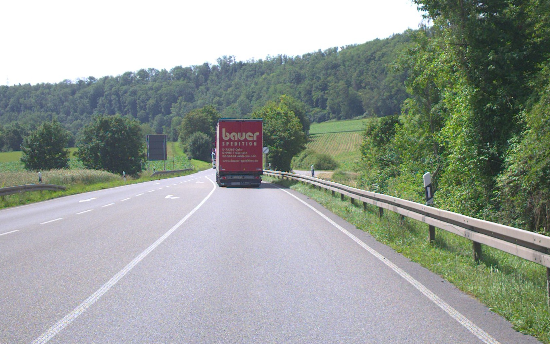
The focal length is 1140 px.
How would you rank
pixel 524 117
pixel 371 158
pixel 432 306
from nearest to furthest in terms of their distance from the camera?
pixel 432 306, pixel 524 117, pixel 371 158

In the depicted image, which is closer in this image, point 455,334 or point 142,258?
point 455,334

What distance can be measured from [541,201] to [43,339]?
61.1 ft

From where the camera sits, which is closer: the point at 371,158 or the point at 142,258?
the point at 142,258

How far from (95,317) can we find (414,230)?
1194 centimetres

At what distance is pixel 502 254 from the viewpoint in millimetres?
15866

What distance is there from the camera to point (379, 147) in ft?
204

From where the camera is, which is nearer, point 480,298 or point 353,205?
point 480,298

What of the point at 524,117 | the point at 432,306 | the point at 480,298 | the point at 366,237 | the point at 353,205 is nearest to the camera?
the point at 432,306

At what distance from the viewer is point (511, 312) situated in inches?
448

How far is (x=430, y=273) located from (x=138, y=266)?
13.8 ft

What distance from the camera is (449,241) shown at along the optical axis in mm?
19606

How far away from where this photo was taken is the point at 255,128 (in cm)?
6519

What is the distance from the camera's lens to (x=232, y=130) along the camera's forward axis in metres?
64.9

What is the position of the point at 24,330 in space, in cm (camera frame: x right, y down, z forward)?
(-226, 142, 1030)

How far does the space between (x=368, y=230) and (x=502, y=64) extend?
7.31m

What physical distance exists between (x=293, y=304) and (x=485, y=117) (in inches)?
761

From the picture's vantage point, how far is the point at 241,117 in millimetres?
65132

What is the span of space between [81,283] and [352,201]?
2507 cm

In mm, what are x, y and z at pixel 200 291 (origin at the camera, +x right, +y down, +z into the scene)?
(-880, 1399, 13543)

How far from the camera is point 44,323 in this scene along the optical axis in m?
10.7

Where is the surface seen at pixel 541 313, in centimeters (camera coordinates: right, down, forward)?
(245, 129, 1051)

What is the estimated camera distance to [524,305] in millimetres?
11554
